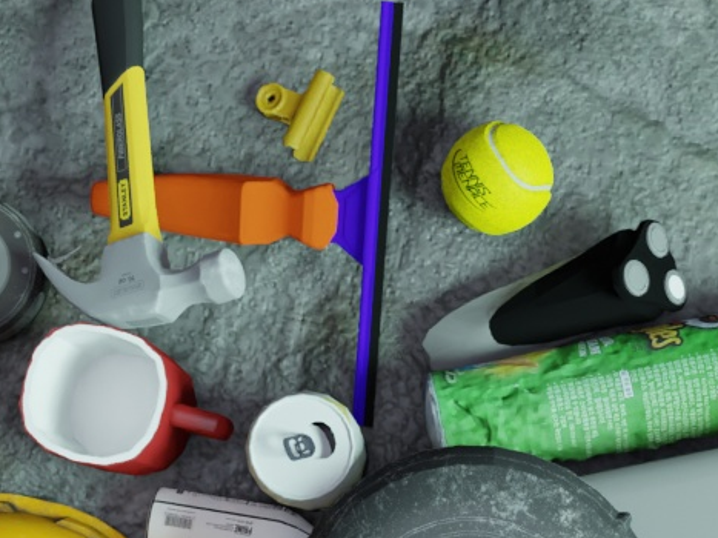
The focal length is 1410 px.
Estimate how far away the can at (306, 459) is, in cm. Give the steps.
Edge pixels: (245, 451), (366, 452)
Real size: about 6.9 cm
Size in pixels = sqrt((366 - 245)^2 + (452 - 451)^2) = 121 px
Depth = focal length * real size / size in pixels = 1410 * 6.9 / 121 = 80.4 cm
